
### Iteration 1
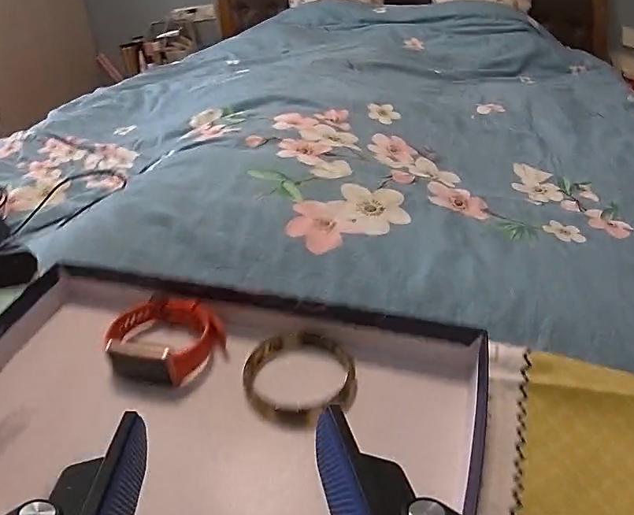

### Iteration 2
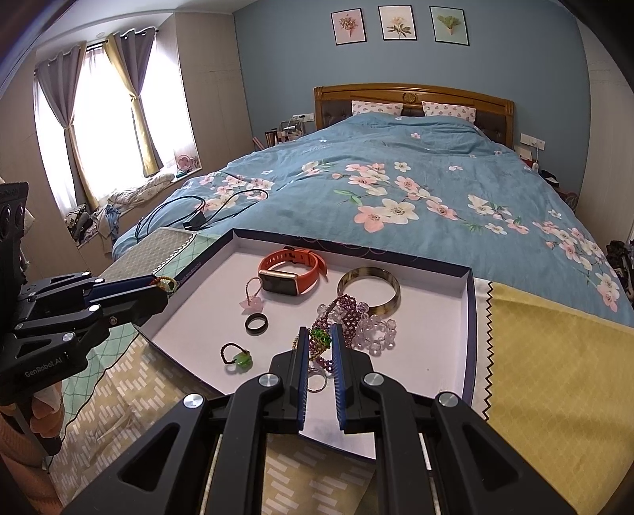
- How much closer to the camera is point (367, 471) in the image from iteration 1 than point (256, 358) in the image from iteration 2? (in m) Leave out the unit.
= 0.107
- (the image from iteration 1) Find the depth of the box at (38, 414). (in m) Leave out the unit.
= 0.240
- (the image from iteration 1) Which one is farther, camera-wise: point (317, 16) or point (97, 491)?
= point (317, 16)
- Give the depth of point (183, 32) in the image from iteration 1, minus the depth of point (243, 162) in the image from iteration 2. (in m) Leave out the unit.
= 1.181
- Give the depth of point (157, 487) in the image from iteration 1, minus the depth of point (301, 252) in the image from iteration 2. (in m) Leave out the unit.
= -0.069
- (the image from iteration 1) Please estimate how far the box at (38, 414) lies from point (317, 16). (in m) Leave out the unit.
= 1.842
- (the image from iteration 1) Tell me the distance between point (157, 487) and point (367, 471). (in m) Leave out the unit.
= 0.162
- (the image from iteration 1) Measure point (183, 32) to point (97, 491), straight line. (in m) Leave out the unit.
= 2.661
